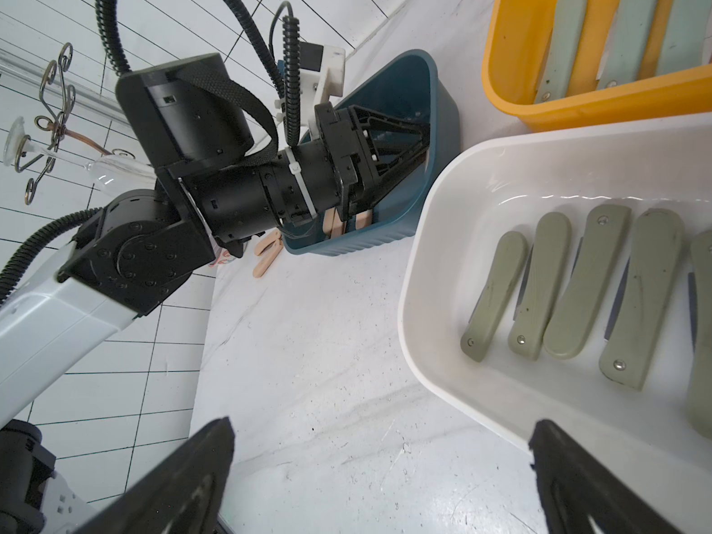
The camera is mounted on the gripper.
wrist cam says up or down from the tool axis for the pale mint knives?
a: up
b: down
a
side-to-side offset of the yellow box @ (503, 76) from fingertips
a: 92mm right
b: 92mm left
a
What distance lies between the white box @ (416, 292) and the tips of the gripper?
a: 428mm
b: 211mm
c: 301mm
d: 148mm
d
Compute the depth of the yellow box @ (503, 76) in camera coordinates.
a: 230mm
b: 397mm
c: 134mm
a
How much do the fingers need to go left or right to get in line with the pale mint knives?
a: 167mm right
b: 167mm left
a
